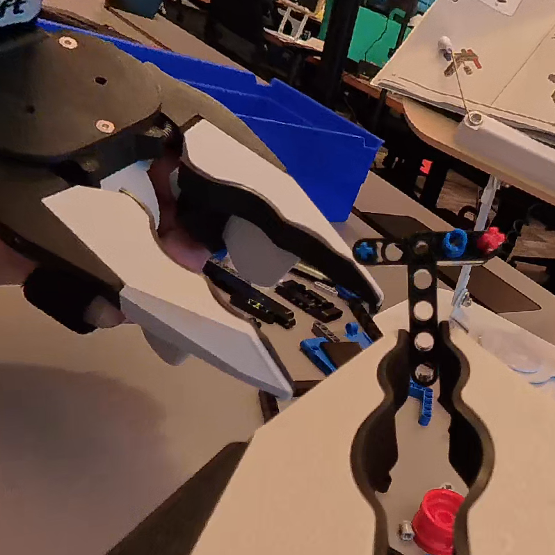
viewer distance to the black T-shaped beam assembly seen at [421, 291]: 14.0 cm
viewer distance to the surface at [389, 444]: 9.8 cm
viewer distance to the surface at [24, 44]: 25.6 cm
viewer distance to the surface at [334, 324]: 46.3 cm
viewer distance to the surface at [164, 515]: 8.2 cm
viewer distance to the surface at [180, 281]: 21.2 cm
